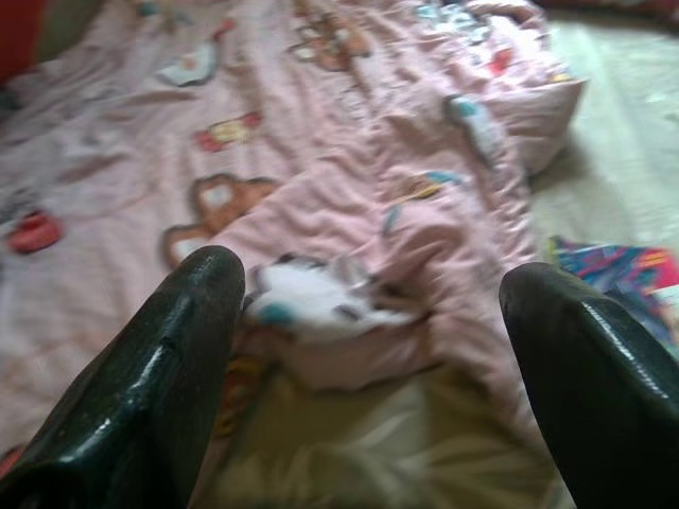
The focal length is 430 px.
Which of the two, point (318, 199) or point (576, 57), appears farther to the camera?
point (576, 57)

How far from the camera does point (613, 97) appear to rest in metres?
0.783

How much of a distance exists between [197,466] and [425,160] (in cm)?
56.9

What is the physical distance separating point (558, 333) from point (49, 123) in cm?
82.6

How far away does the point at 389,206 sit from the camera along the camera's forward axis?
539mm

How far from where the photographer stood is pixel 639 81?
0.815m

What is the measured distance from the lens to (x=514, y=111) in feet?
2.045

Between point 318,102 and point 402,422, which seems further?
point 318,102

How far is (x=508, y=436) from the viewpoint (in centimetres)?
39.0

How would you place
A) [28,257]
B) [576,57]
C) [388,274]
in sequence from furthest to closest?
[576,57] → [28,257] → [388,274]

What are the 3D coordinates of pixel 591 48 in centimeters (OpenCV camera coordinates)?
(52.8, -44.0, 89.5)

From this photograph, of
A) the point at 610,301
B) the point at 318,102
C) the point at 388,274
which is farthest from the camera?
the point at 318,102

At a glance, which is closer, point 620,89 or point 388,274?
point 388,274

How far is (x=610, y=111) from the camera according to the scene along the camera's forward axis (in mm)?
752

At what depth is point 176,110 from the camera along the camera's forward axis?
2.328ft

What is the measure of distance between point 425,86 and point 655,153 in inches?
15.33

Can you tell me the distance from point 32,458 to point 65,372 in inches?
17.81

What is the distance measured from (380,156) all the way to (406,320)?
27.2cm

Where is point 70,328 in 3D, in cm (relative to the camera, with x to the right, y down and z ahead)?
(-29.0, 7.7, 45.2)

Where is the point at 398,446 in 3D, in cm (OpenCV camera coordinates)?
(5.3, 18.0, 40.1)

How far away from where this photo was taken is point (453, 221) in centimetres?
44.6

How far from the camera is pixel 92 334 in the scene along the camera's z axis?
44.6 centimetres

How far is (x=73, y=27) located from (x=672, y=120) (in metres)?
1.143
